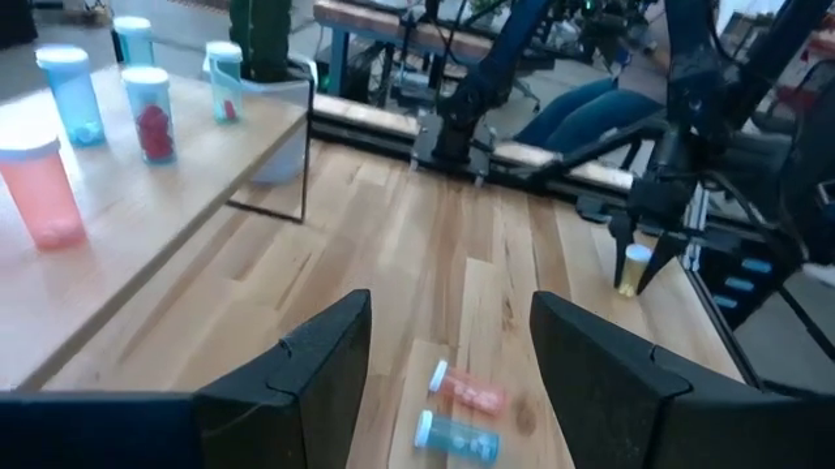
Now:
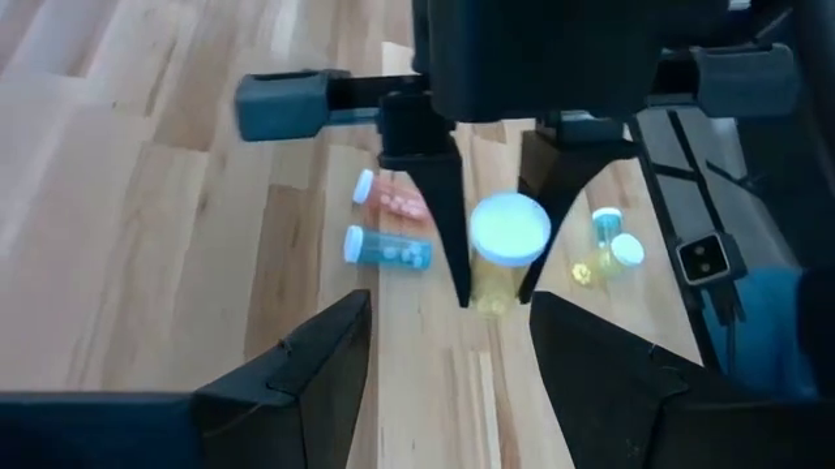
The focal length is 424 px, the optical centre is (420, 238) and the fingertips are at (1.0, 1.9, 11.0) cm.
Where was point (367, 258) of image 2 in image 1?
[436, 444]
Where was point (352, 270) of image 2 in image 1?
[421, 456]
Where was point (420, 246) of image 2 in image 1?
[489, 438]
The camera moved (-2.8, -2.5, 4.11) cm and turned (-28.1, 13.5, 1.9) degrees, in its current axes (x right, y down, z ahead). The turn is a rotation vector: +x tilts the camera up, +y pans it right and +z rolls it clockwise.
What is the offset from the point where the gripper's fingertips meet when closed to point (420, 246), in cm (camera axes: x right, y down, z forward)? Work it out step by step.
In image 1: (489, 438)
Lens distortion: small
Without the rotation = (489, 438) rotated by (28.1, -13.5, -1.9) degrees = (387, 215)
Shift in x = 387 − 420 = -33 px
Pixels from centre = 387 − 420 = -33 px
Depth = (focal length × move right − pixels from centre × move ahead) ÷ shift = (424 × (-2.8) − (-33) × 4.11) ÷ (-33) = (-1187.2 − (-135.63)) ÷ (-33) = -1051.57 ÷ (-33) = 31.9 cm
Right of the camera = (x − centre x) × depth ÷ focal length = (420 − 420) × 31.9 ÷ 424 = 0.0 cm
Down from the camera = (y − centre y) × depth ÷ focal length = (246 − 238) × 31.9 ÷ 424 = 0.6 cm
Offset = (right, down, depth) − fingertips = (0.0, 0.6, 31.9) − (1.0, 1.9, 11.0) = (-1.0, -1.3, 20.9) cm
Between the fingers? no
